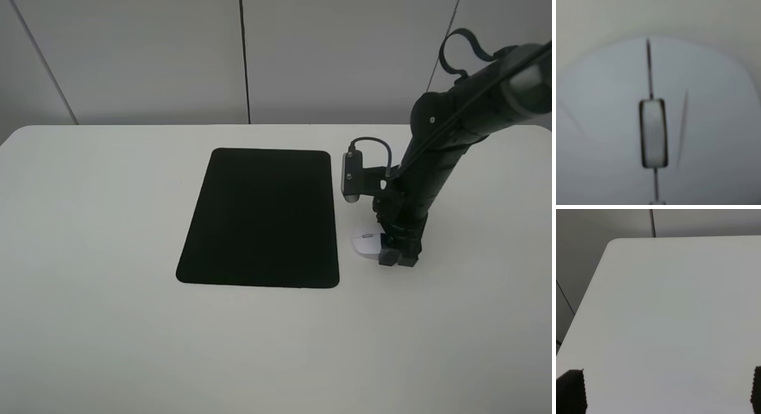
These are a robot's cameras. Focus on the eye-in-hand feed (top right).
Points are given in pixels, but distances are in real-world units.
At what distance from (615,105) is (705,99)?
22mm

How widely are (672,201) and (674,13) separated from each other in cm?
5.1

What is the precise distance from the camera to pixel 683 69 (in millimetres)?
94

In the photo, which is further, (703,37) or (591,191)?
(703,37)

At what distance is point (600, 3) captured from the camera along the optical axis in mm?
106

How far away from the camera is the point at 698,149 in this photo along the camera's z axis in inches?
3.62

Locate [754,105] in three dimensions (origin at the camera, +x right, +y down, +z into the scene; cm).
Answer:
(2.4, 0.1, 9.6)

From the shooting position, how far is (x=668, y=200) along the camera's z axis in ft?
0.30

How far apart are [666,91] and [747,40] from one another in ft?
0.11

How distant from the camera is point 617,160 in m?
0.09

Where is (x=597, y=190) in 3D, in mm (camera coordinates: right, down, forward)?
(-14, 21, 90)

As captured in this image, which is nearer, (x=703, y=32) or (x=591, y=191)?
(x=591, y=191)

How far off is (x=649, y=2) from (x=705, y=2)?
0.02m

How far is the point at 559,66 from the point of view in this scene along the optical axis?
0.11 metres

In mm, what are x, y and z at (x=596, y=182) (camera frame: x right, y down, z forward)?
(-15, 19, 90)

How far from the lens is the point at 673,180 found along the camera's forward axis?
0.299 feet

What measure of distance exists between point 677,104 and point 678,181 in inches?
0.72

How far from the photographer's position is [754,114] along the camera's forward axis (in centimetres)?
9.6

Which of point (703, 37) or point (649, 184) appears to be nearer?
point (649, 184)

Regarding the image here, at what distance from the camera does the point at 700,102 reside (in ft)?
0.31
